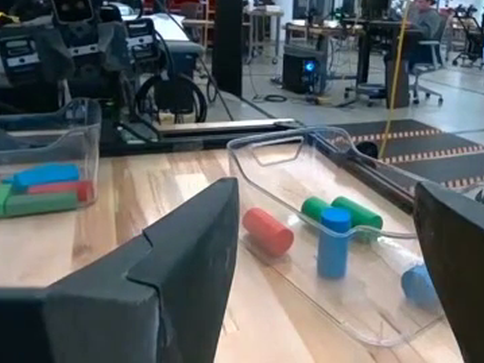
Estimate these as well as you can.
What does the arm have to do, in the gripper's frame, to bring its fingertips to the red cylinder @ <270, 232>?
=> Move the gripper 0.03 m left, 0.22 m down and 0.30 m forward.
